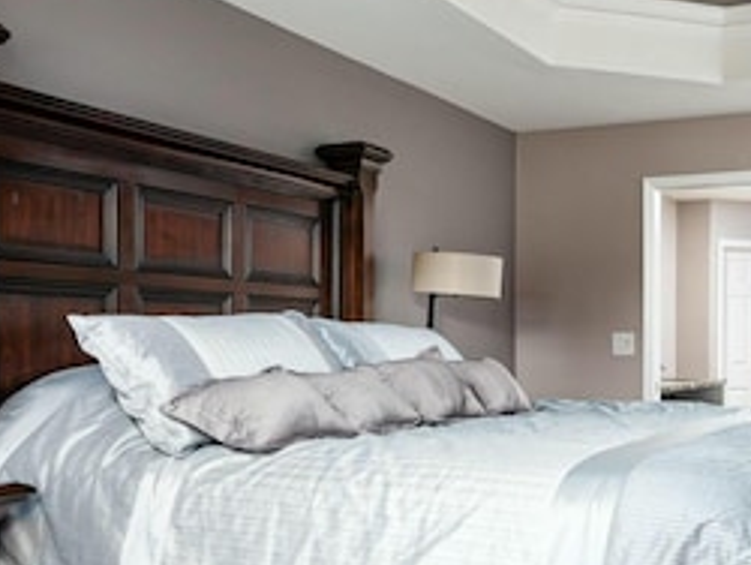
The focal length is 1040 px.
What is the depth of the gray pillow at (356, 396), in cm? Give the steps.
Endpoints: (306, 377), (420, 421)
Physical size ≈ 32.9 cm
Apparent size = sqrt((420 - 306)^2 + (421 - 377)^2) = 122 px
Depth = focal length * physical size / apparent size = 1040 * 32.9 / 122 = 280.5 cm
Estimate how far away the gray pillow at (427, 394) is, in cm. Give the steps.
Endpoints: (373, 367), (482, 412)
Physical size ≈ 35.5 cm
Apparent size = sqrt((482 - 373)^2 + (412 - 367)^2) = 118 px
Depth = focal length * physical size / apparent size = 1040 * 35.5 / 118 = 312.9 cm
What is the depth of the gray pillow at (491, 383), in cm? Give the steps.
Endpoints: (451, 362), (531, 408)
Physical size ≈ 31.2 cm
Apparent size = sqrt((531 - 451)^2 + (408 - 362)^2) = 92 px
Depth = focal length * physical size / apparent size = 1040 * 31.2 / 92 = 352.7 cm
